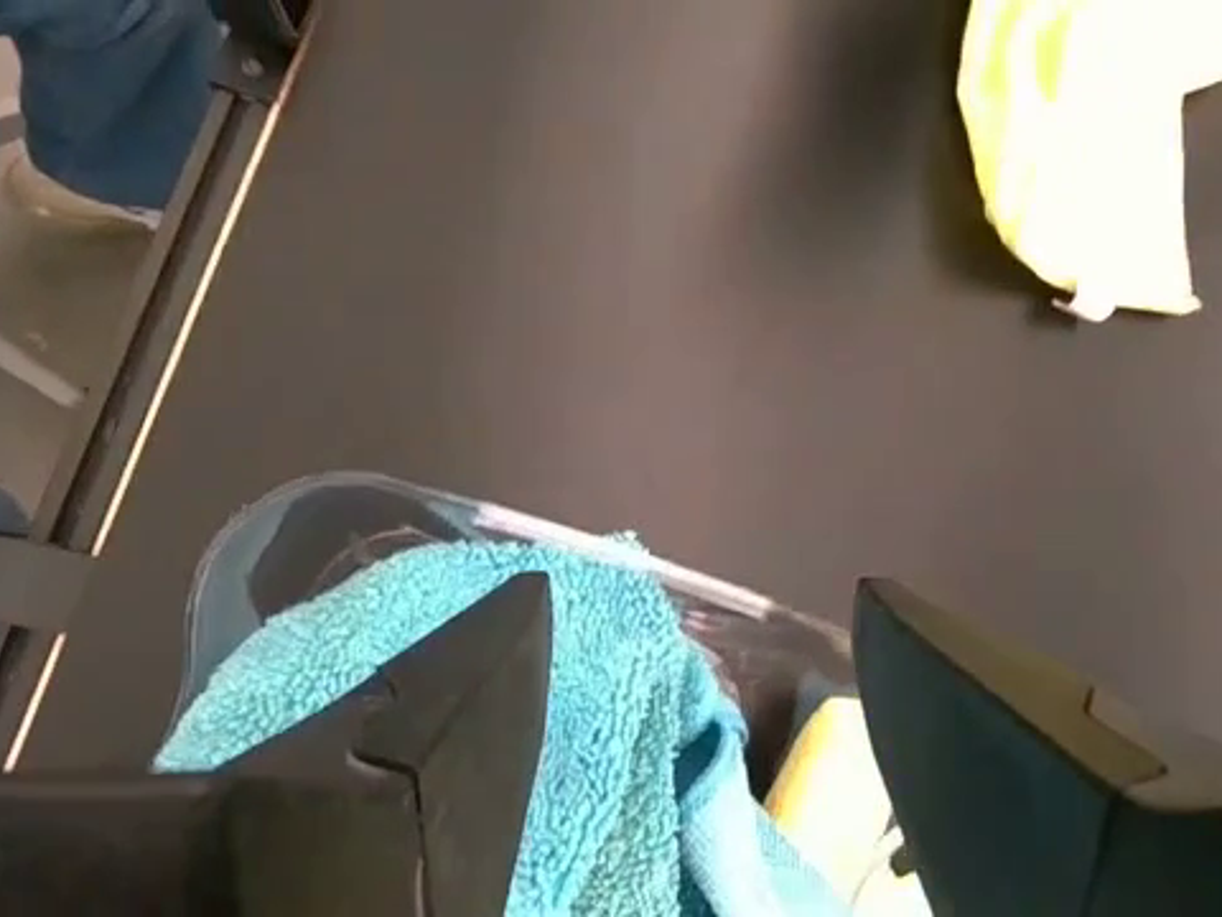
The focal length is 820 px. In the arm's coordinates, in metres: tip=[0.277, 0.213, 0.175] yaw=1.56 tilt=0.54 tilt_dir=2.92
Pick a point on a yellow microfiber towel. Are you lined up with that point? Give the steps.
Yellow microfiber towel: pixel (1083, 67)
Where the gripper would land: (602, 607)
Gap right in the image ≈ 0.190 m
Gap up in the image ≈ 0.212 m
Image right, in the arm's axes = (cos(yaw), sin(yaw)) = (cos(1.56), sin(1.56)) = (0.011, 1.000)
Image up, in the arm's axes = (-sin(yaw), cos(yaw)) = (-1.000, 0.011)
Move = gap right × image right + gap up × image up = 0.190 × (0.011, 1.000) + 0.212 × (-1.000, 0.011) = (-0.210, 0.192) m
New position = tip + move = (0.277, 0.213) + (-0.210, 0.192) = (0.067, 0.405) m
Distance to move = √((-0.210)² + 0.192²) = 0.285 m
Lined up (within 0.02 m)? 0.285 ≥ 0.02, so no
